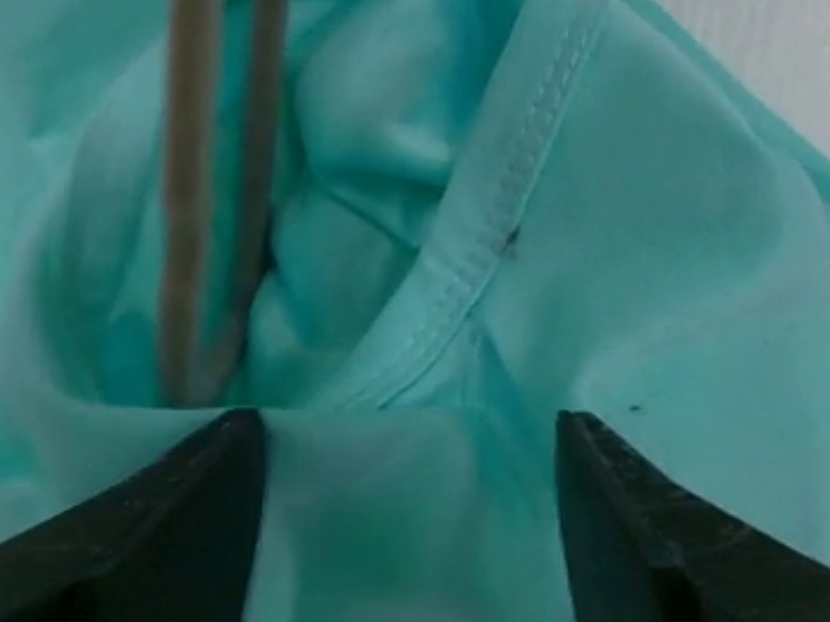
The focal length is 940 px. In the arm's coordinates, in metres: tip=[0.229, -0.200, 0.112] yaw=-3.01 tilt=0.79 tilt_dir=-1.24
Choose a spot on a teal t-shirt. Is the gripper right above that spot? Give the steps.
Teal t-shirt: pixel (542, 218)
Where the gripper would land: (447, 387)
Gap right in the picture ~ 0.017 m
Gap up in the picture ~ 0.033 m
Picture right, in the arm's axes = (cos(yaw), sin(yaw)) = (cos(-3.01), sin(-3.01)) = (-0.991, -0.131)
Picture up, in the arm's axes = (-sin(yaw), cos(yaw)) = (0.131, -0.991)
Move = gap right * picture right + gap up * picture up = 0.017 * (-0.991, -0.131) + 0.033 * (0.131, -0.991) = (-0.013, -0.035) m
Target = tip + move = (0.229, -0.200) + (-0.013, -0.035) = (0.216, -0.235) m
Length of the move = sqrt((-0.013)**2 + (-0.035)**2) = 0.037 m
Lined up (within 0.02 m)? 0.037 >= 0.02, so no
